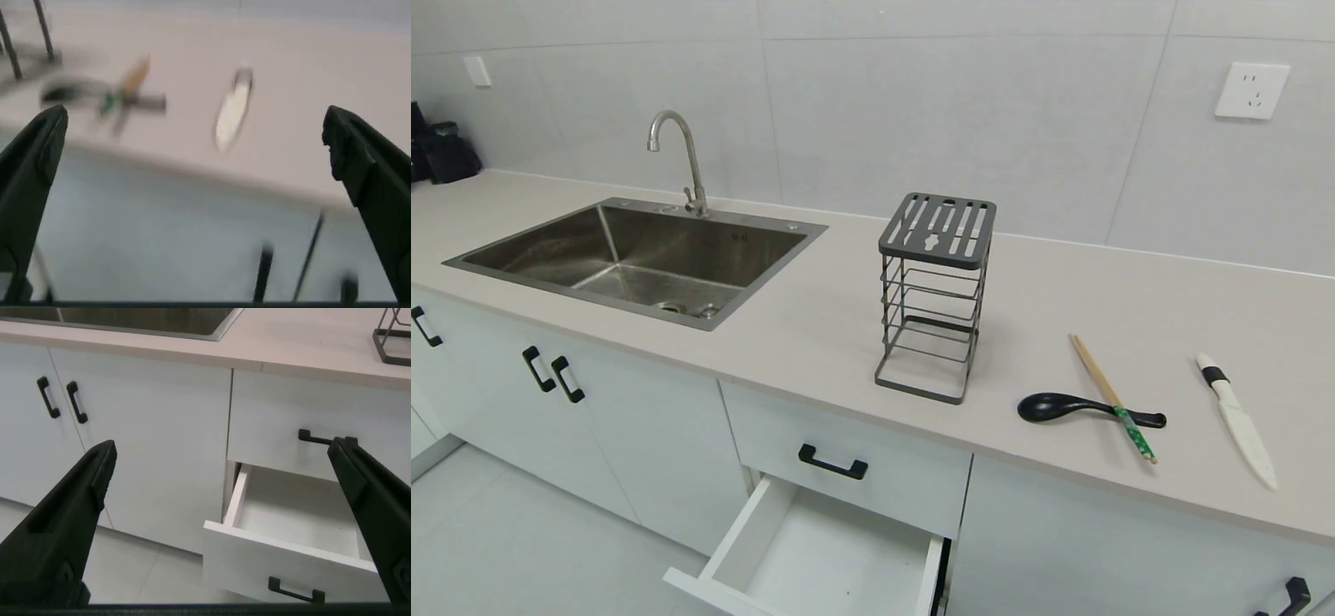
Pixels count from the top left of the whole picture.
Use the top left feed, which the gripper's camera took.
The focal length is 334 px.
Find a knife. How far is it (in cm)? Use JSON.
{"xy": [232, 118], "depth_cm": 39.5}
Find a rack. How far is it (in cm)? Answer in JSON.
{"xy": [6, 42], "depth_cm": 46.4}
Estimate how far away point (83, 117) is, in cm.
41.4
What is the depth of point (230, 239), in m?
0.387
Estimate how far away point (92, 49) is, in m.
0.630
